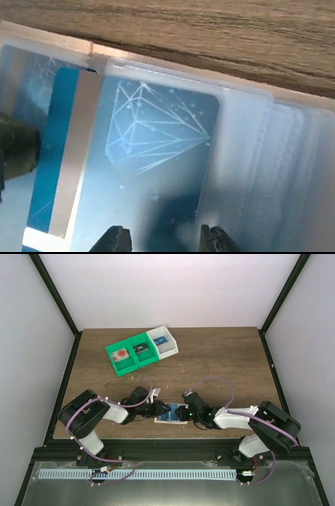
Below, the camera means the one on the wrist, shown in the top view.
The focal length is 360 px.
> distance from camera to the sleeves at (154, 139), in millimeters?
102mm
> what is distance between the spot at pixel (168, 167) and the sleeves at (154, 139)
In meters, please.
0.009m
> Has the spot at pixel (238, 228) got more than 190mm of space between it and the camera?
no
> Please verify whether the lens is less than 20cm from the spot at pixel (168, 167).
yes
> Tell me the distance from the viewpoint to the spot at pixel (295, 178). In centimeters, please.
8.6cm
